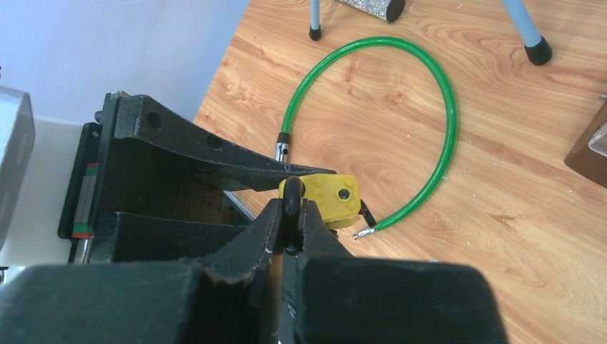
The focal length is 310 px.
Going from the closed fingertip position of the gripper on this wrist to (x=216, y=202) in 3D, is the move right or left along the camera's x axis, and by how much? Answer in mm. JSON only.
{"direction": "left", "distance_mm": 47}

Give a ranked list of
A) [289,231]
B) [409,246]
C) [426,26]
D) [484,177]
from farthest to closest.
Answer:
1. [426,26]
2. [409,246]
3. [484,177]
4. [289,231]

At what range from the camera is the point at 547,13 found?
33.1cm

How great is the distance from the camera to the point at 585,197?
0.289 metres

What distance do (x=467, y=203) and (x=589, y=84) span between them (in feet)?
0.531

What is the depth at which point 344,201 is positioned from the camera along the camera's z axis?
17.4cm

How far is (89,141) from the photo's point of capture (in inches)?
5.02

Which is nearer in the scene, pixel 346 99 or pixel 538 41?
pixel 538 41

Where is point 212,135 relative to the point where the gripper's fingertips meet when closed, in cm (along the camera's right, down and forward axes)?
(-3.8, -3.6, 0.5)

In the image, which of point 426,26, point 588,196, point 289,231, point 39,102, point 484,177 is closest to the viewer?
point 289,231

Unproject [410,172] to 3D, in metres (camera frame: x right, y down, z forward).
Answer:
(0.140, 0.003, 0.391)

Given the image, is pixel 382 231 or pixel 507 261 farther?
pixel 382 231

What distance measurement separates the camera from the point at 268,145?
1.783ft

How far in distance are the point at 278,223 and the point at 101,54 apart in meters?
0.621

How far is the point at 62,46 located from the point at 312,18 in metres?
0.427

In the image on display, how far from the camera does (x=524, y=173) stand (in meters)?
0.321

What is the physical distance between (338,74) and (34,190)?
16.98 inches

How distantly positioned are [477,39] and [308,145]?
10.40 inches

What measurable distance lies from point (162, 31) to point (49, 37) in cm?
18.3

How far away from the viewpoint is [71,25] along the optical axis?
512 mm

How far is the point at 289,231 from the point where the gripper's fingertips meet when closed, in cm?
4.0

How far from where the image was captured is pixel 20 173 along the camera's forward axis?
0.101m

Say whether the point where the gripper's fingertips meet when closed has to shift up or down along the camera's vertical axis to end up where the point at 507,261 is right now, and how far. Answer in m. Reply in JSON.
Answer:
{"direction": "down", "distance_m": 0.077}

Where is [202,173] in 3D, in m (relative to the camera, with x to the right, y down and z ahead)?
(-0.053, 0.002, 0.166)

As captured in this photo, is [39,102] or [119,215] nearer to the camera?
[119,215]

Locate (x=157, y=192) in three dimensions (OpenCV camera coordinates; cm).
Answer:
(-6.8, 1.1, 14.6)

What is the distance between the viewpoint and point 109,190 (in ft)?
0.400
